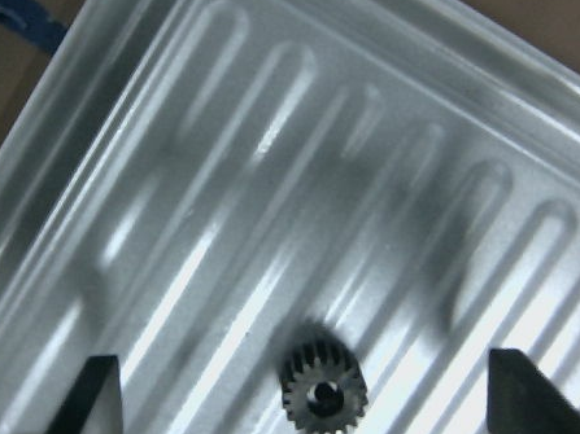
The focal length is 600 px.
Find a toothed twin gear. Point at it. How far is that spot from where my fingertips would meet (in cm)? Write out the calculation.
Where the fingertips would meet: at (301, 370), depth ~ 16.0 cm
Toothed twin gear: at (323, 385), depth ~ 15.3 cm
Forward = object depth - fingertip depth = 15.3 - 16.0 = -0.7 cm
Right of the fingertips ~ 0.5 cm
Down from the fingertips ~ 0.2 cm
Straight-line distance = sqrt(forward**2 + right**2 + down**2) = sqrt((-0.7)**2 + 0.5**2 + 0.2**2) = 0.9 cm
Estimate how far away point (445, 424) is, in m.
0.161
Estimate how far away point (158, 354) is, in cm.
16.0
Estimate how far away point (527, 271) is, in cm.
15.9
